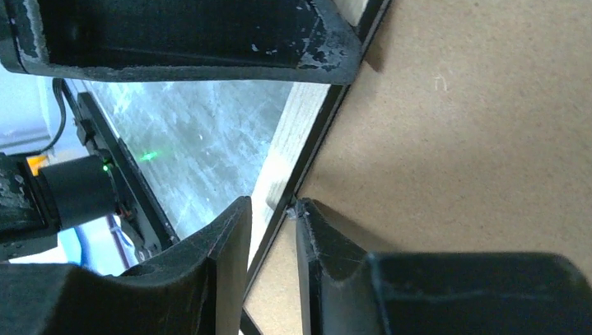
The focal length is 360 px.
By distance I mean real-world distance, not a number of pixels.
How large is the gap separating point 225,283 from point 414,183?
6.4 centimetres

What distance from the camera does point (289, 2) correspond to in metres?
0.091

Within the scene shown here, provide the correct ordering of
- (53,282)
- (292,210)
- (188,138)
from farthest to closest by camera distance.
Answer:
(188,138), (292,210), (53,282)

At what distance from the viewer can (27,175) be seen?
293mm

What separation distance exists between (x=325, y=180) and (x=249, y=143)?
62 millimetres

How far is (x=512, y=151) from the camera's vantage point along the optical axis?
0.296 ft

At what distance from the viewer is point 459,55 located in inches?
3.64

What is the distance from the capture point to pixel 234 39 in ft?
0.305

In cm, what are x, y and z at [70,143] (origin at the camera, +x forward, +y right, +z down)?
(46.8, -30.2, -3.2)

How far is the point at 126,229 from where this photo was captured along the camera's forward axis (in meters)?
0.360

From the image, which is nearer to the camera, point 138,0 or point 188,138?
point 138,0

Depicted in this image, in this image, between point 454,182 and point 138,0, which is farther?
point 454,182

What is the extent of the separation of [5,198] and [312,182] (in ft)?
0.856

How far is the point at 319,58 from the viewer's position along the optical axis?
10.0 centimetres

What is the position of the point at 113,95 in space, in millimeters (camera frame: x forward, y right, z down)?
(326, -171, -68)

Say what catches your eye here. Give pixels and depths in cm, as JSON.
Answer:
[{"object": "board", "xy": [492, 113], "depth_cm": 9.1}]

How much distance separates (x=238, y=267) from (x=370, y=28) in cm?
8.6

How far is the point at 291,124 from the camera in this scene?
0.132 m
